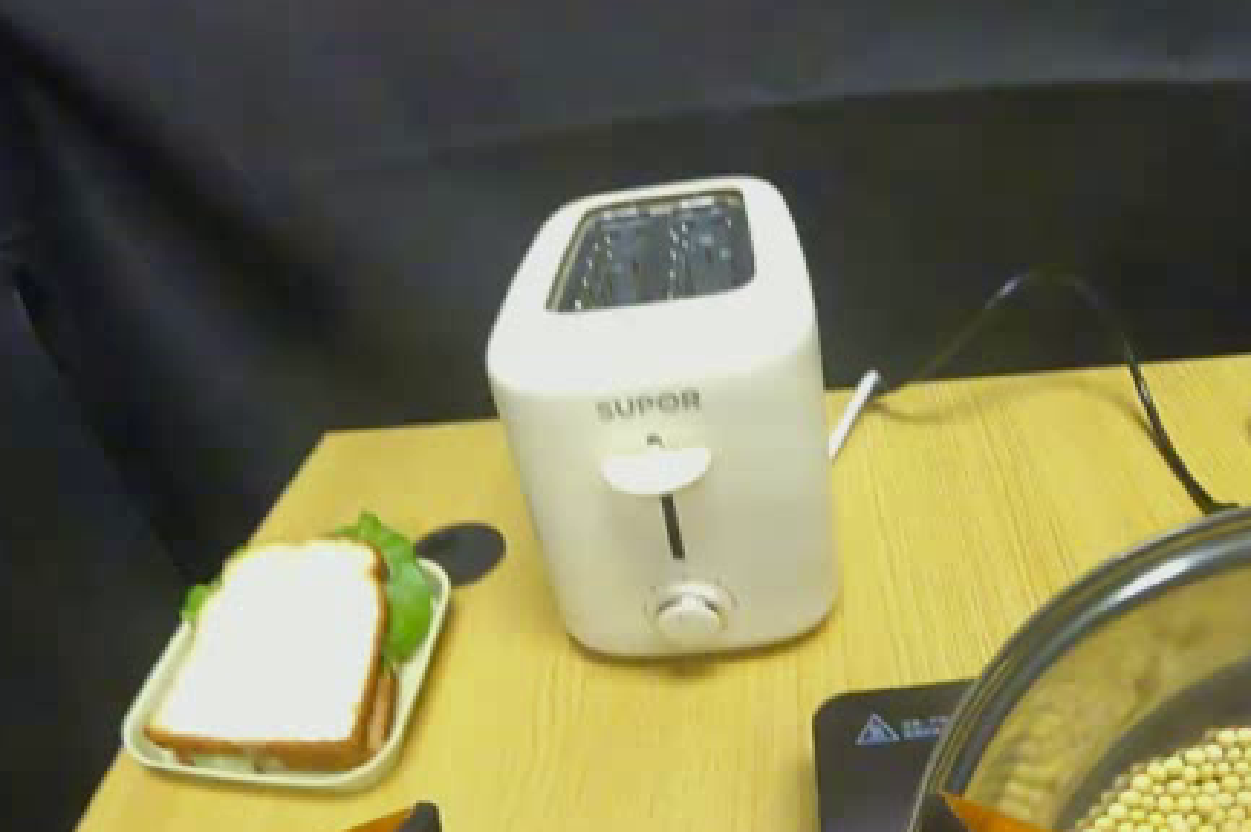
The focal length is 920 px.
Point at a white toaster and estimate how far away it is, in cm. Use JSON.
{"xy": [665, 411], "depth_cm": 30.0}
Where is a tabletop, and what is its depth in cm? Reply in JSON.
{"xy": [564, 830], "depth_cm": 30.0}
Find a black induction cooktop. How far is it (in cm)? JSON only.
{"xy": [879, 743], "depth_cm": 27.1}
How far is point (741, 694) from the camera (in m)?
0.353
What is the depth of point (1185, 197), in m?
0.562
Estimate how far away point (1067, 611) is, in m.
0.212
